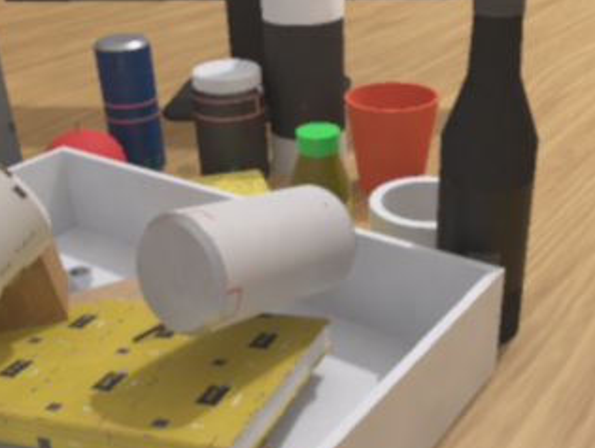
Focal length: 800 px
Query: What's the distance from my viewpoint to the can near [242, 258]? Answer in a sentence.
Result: Its depth is about 40.6 cm.
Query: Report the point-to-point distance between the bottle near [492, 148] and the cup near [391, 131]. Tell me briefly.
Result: About 24.3 cm apart.
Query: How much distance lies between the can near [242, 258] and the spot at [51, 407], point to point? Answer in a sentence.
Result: I'd say 13.1 cm.
